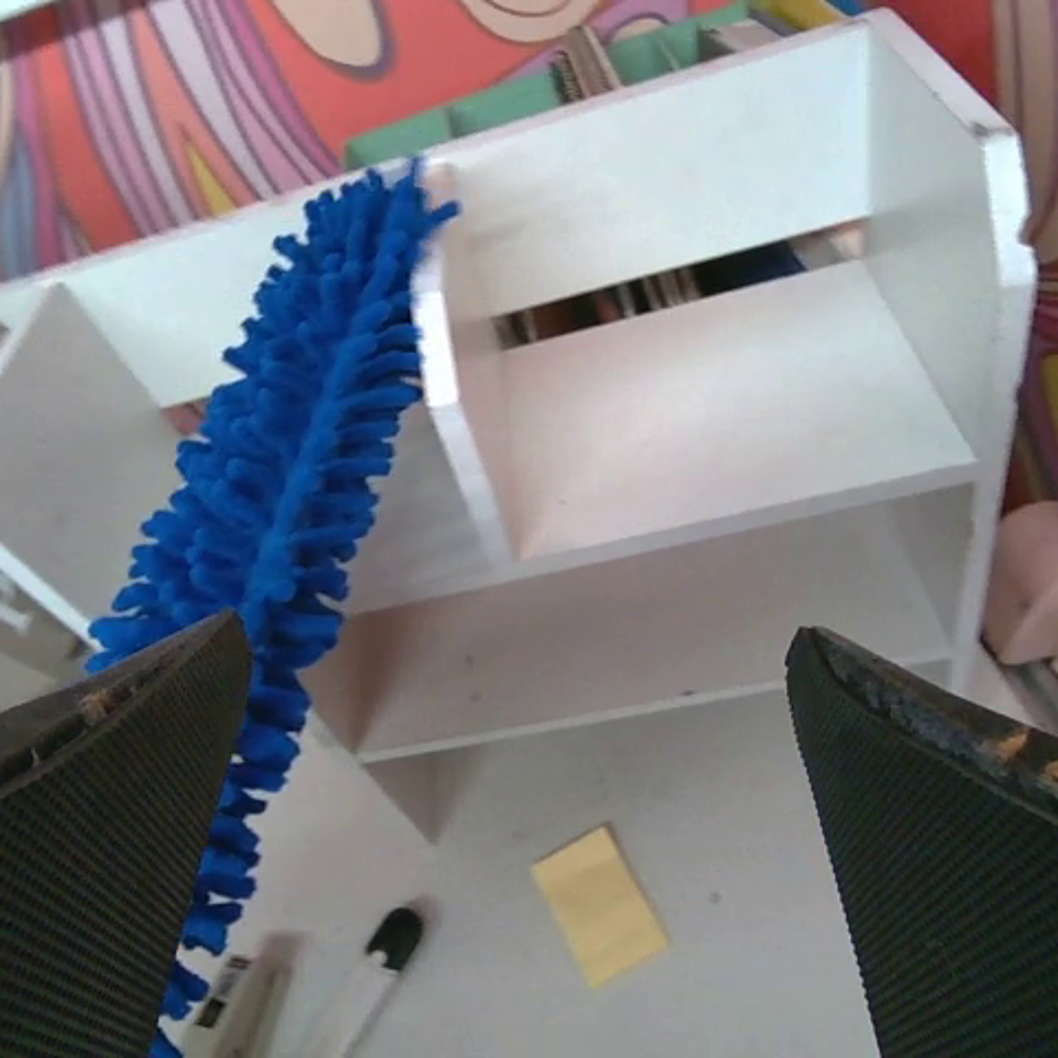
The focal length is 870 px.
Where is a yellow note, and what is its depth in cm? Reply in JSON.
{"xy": [600, 904], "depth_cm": 50.1}
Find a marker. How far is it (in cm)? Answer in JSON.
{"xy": [364, 981], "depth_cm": 49.9}
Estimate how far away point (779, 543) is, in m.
0.486
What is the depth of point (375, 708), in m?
0.489
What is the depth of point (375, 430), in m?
0.287
